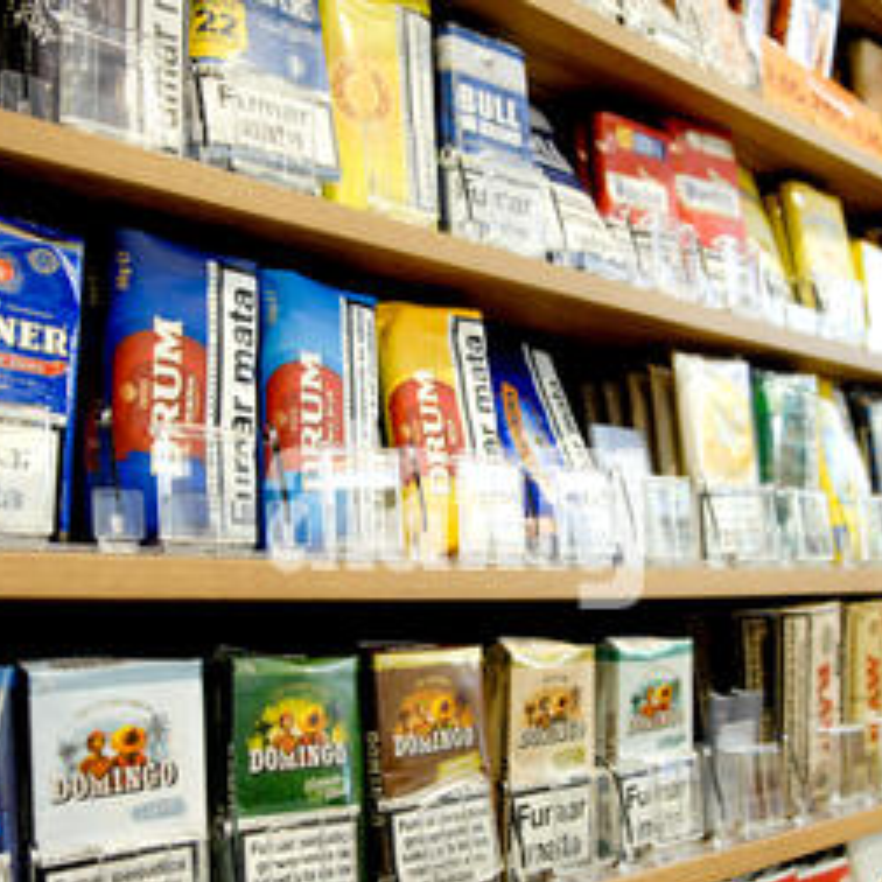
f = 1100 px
The yellow and red packaging at (435,411), length end to end? Use inches. Roughly is fine. Reply in plain English.
It comes to about 6 in.

Please report the distance between the lens and the yellow and red packaging at (435,411). Use inches. Roughly is fine. Reply in plain English.
It's about 25 in away.

